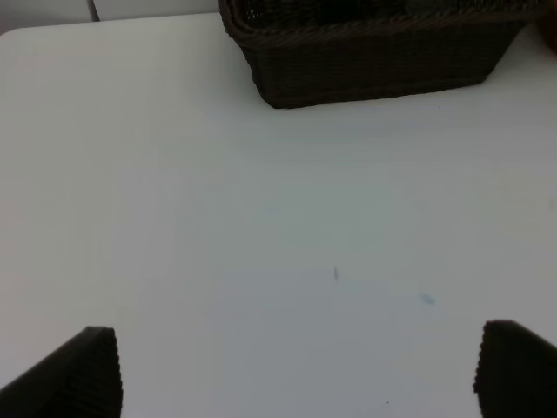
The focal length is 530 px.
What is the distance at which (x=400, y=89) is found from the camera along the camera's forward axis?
53.6 centimetres

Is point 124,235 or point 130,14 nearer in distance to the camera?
point 124,235

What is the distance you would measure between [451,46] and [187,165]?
10.55 inches

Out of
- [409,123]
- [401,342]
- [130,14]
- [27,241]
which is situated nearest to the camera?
[401,342]

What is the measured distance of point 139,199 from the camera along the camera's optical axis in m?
0.47

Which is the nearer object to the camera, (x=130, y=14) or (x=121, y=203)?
(x=121, y=203)

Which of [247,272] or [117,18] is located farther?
[117,18]

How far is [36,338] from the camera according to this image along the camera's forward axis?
0.40m

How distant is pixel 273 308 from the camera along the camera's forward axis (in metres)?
0.41

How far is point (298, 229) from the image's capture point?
17.86 inches

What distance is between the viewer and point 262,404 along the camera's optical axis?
0.37m

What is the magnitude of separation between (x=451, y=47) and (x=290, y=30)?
0.16 metres

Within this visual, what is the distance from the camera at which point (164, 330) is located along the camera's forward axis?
0.40 meters

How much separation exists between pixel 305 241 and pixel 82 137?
0.25 m

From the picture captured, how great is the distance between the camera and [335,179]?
19.04 inches

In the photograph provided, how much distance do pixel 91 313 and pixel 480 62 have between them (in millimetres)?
420

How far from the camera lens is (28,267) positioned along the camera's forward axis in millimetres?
436

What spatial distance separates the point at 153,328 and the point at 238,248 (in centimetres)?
9.3

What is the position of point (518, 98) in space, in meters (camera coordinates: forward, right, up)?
(0.539, 0.243, 0.108)

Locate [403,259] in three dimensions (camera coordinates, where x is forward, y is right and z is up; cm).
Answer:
(43.5, 10.3, -4.3)

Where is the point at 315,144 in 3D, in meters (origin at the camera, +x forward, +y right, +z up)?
(0.509, 0.037, 0.060)

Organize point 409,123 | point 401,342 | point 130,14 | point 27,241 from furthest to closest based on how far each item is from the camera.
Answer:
point 130,14 > point 409,123 > point 27,241 > point 401,342

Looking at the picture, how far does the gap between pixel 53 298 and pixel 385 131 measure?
1.087 feet
